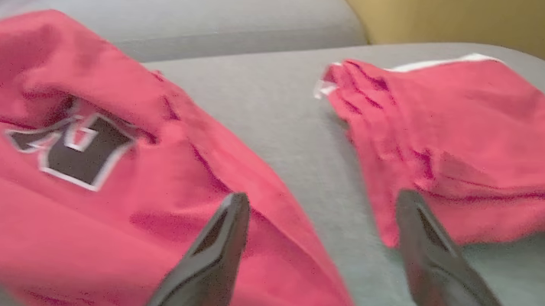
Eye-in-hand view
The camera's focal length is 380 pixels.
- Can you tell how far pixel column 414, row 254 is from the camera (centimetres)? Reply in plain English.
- Pixel column 414, row 254 is at a depth of 8.4 cm.
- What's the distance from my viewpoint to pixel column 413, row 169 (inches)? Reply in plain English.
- The estimated depth of pixel column 413, row 169 from the camera is 6.5 in.
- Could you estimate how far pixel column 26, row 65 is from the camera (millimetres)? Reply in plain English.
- In camera coordinates, pixel column 26, row 65 has a depth of 246 mm.
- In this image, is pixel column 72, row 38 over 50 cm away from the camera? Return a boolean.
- False
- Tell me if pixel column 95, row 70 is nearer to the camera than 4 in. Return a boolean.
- False
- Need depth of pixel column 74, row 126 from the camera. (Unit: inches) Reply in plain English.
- The range from the camera to pixel column 74, row 126 is 8.7 in.
